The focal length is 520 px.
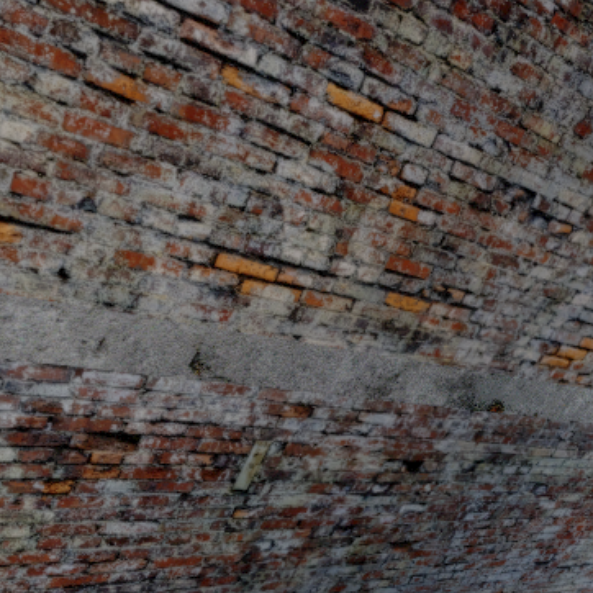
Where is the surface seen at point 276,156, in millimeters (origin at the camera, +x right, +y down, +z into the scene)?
(-83, -615, 2252)

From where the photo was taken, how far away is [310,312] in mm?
2708

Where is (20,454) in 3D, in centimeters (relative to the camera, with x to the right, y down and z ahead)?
(-124, 71, 256)

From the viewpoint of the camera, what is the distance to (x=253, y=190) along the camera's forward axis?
90.4 inches

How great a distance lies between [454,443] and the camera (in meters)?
3.63

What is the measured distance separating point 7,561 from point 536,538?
13.4ft

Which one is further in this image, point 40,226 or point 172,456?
point 172,456

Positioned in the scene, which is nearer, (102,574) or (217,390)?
(217,390)

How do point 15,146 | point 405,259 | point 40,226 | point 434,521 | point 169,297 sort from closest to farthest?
1. point 15,146
2. point 40,226
3. point 169,297
4. point 405,259
5. point 434,521

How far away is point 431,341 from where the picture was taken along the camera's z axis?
3.10m

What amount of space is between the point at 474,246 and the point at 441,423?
1280 millimetres

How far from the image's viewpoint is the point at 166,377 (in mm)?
2615

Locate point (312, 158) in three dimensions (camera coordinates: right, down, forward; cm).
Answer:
(8, -63, 231)

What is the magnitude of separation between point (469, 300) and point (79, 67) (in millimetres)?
2299

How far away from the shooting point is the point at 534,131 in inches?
103

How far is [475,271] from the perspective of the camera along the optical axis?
116 inches

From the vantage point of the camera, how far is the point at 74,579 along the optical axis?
304 cm

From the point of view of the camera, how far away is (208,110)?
2.08m

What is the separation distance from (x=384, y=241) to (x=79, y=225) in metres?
1.40

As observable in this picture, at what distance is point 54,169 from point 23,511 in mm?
1708

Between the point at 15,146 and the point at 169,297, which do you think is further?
the point at 169,297

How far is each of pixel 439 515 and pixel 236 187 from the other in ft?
9.90

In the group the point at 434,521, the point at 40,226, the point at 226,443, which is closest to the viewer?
the point at 40,226
